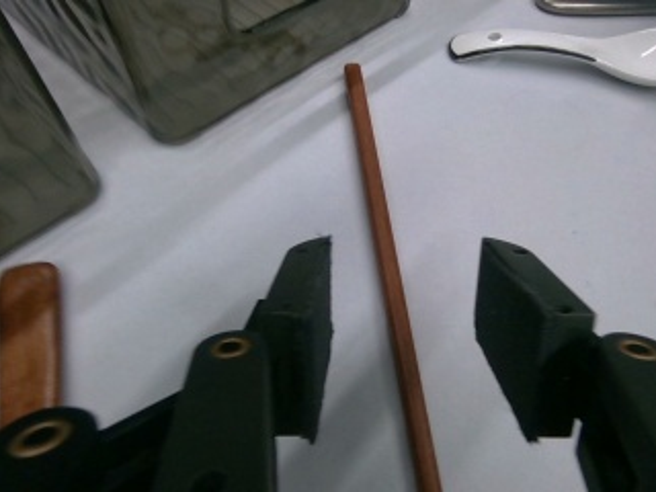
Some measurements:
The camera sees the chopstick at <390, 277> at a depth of 15 centimeters.
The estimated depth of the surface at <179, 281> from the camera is 15 centimeters.
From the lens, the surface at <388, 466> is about 12 centimeters away.
